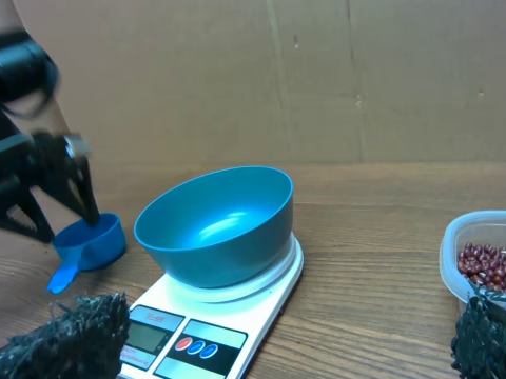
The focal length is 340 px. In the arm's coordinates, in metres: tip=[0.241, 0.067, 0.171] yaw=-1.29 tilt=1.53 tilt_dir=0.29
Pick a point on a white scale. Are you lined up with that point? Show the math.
White scale: at (198, 327)
Going straight down, the gripper lands: below the picture
Gap right in the picture ≈ -0.120 m
Gap up in the picture ≈ 0.152 m
Picture right, in the arm's axes = (cos(yaw), sin(yaw)) = (cos(-1.29), sin(-1.29)) = (0.277, -0.961)
Picture up, in the arm's axes = (-sin(yaw), cos(yaw)) = (0.961, 0.277)
Move = gap right * picture right + gap up * picture up = -0.120 * (0.277, -0.961) + 0.152 * (0.961, 0.277) = (0.113, 0.157) m
Goal = tip + move = (0.241, 0.067) + (0.113, 0.157) = (0.354, 0.224) m
Distance to move = sqrt(0.113^2 + 0.157^2) = 0.193 m
Lined up (within 0.02 m)? 0.193 >= 0.02, so no
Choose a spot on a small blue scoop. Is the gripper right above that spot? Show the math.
Small blue scoop: at (88, 245)
Going straight down, the gripper lands: below the picture
Gap right in the picture ≈ -0.300 m
Gap up in the picture ≈ 0.287 m
Picture right, in the arm's axes = (cos(yaw), sin(yaw)) = (cos(-1.29), sin(-1.29)) = (0.277, -0.961)
Picture up, in the arm's axes = (-sin(yaw), cos(yaw)) = (0.961, 0.277)
Move = gap right * picture right + gap up * picture up = -0.300 * (0.277, -0.961) + 0.287 * (0.961, 0.277) = (0.193, 0.368) m
Goal = tip + move = (0.241, 0.067) + (0.193, 0.368) = (0.434, 0.435) m
Distance to move = sqrt(0.193^2 + 0.368^2) = 0.416 m
Lined up (within 0.02 m)? 0.416 >= 0.02, so no
